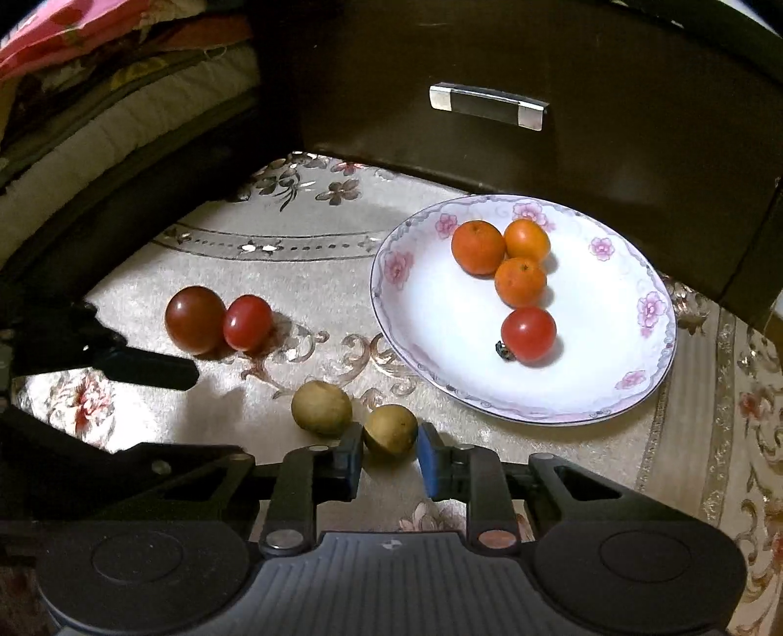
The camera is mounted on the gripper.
Where is the red tomato @ <528, 329> relative to the brown-green round fruit @ <322, 409> in the image, left or right? -> Right.
Relative position in the image: is the brown-green round fruit @ <322, 409> right or left of the metal handle? -> Left.
To end up at the brown-green round fruit @ <322, 409>, should the white floral plate @ <607, 301> be nudged left or right? -> Left.
Does the metal handle need to move down or up in the image so that it reaches the red tomato @ <528, 329>? -> Down.
